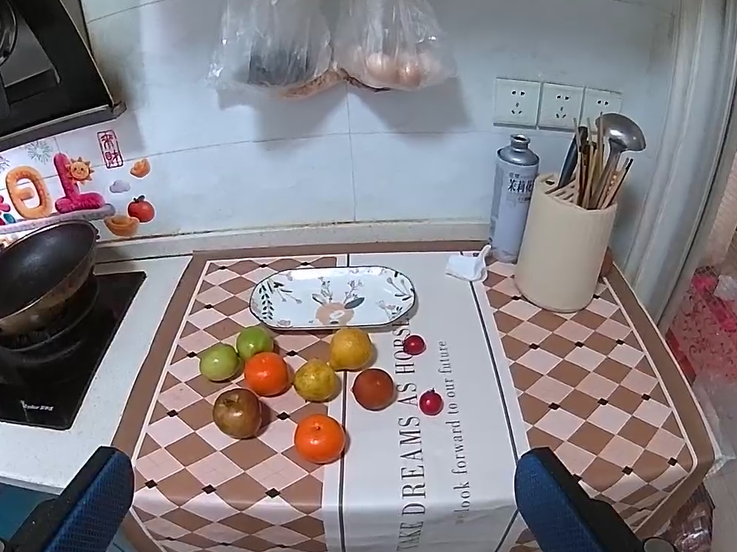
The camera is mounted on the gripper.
If a robot wrongly reported which side of the dark red fruit at (x=373, y=389) the grey can at (x=513, y=202) is on, what did it report, left or right?
Options: left | right
Answer: left
Would the cream utensil holder at (x=565, y=250) appear on the left or right if this photo were shown unmirrored?
Options: left | right
Answer: right
Would a hand coming straight in from the right edge of the frame pass the grey can at (x=513, y=202)'s horizontal position before reaching the black wok at (x=29, y=280)'s?
Options: no | yes
Answer: yes
If a flashlight at the dark red fruit at (x=373, y=389) were aimed straight at the brown apple at (x=237, y=413), which way across the photo would its beam point, left or right?
Options: left | right
Answer: left
